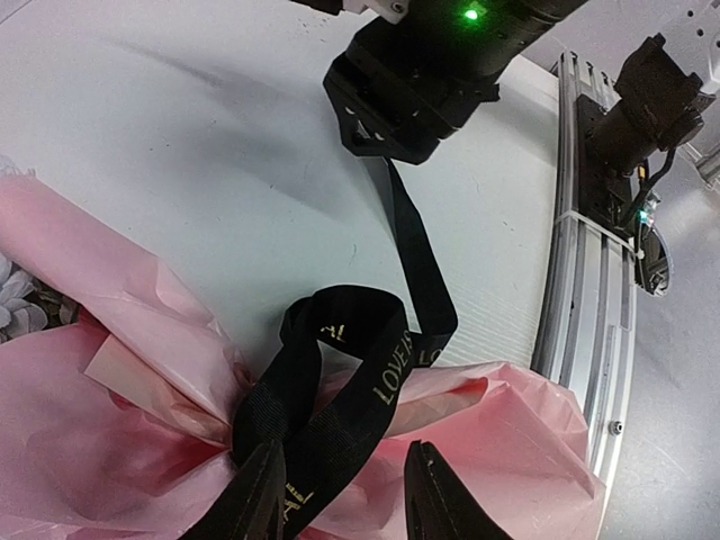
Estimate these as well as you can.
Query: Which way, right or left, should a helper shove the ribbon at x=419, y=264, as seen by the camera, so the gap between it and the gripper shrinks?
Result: Left.
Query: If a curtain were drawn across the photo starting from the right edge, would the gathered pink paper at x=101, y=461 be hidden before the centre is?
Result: No.
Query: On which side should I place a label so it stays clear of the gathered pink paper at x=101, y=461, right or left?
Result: Right.
